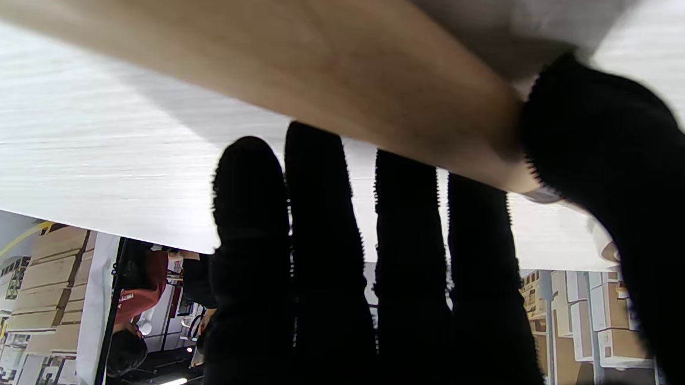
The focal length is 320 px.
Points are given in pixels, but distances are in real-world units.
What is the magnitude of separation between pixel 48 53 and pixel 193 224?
0.707 feet

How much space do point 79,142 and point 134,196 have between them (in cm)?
7.9

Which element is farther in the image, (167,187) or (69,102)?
(167,187)

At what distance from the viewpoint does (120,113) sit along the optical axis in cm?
11.1

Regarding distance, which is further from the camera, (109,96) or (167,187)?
(167,187)

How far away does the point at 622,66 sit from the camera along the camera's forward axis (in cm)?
7.7

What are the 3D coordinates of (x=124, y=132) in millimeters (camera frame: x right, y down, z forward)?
(-84, -23, 124)

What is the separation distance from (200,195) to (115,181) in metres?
0.045

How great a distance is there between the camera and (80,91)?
0.325 ft

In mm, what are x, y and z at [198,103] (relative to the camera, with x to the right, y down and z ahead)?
(-46, -29, 103)

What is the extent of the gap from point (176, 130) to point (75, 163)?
78 millimetres

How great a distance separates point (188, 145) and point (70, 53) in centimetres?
5.2

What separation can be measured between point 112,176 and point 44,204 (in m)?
0.117

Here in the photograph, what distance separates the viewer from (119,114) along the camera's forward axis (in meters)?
0.112

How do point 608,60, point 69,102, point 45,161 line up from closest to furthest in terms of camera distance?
point 608,60, point 69,102, point 45,161

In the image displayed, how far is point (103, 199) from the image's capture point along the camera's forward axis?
8.65 inches

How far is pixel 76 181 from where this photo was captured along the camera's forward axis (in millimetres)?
186

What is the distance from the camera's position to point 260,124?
0.115 m

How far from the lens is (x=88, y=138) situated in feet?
0.431

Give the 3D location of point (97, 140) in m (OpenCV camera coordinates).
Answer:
(-0.100, -0.021, 0.132)

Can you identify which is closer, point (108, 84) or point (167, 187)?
point (108, 84)

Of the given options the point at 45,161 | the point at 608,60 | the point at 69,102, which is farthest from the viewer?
the point at 45,161

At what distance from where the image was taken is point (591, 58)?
76 millimetres
